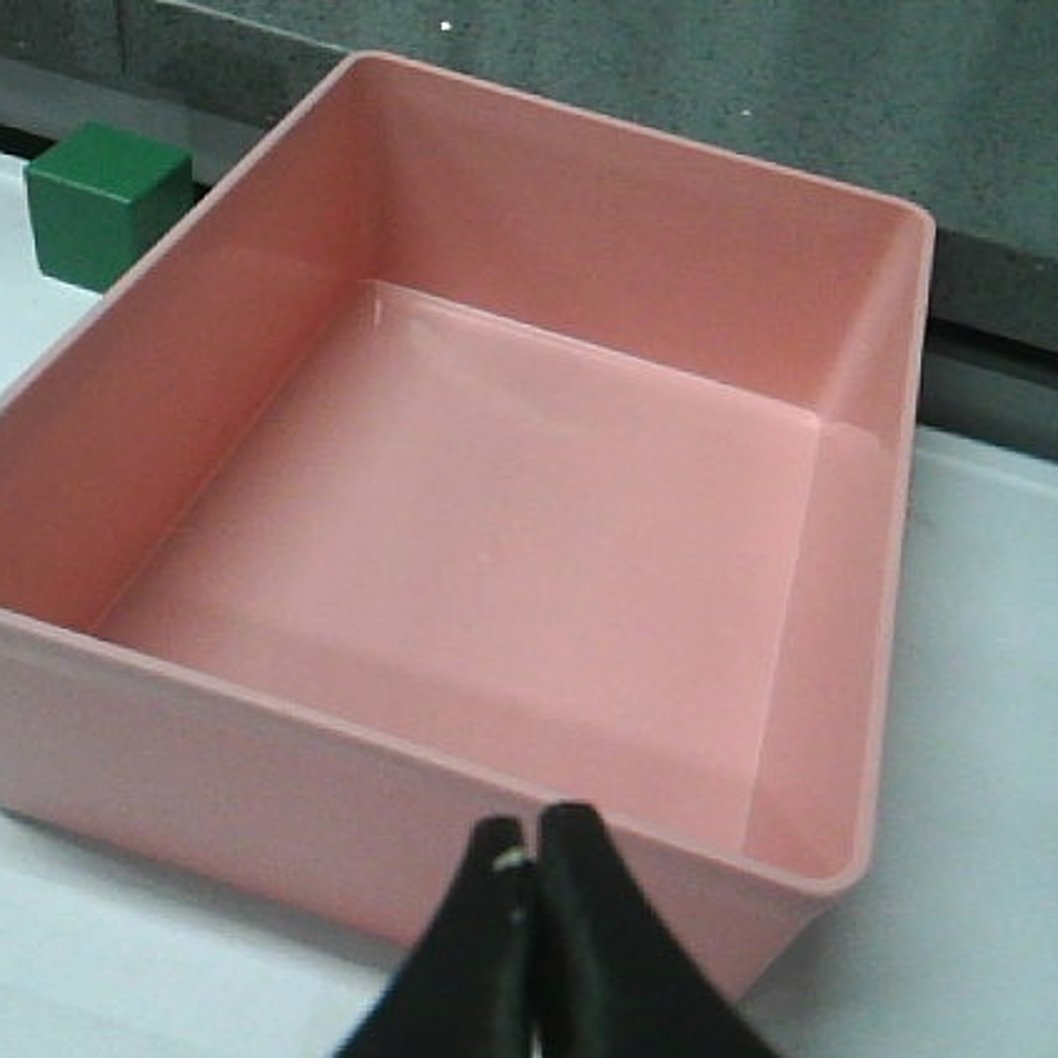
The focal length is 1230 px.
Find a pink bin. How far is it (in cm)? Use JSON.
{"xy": [462, 485], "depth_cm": 47.1}
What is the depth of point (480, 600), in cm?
43.2
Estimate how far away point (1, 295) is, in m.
0.510
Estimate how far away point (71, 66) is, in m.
0.539
